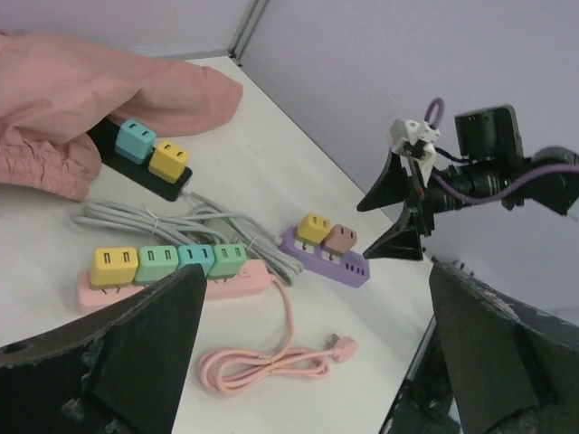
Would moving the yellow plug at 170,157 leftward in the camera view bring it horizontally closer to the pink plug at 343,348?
no
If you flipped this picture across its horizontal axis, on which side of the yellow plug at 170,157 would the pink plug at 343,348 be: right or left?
right
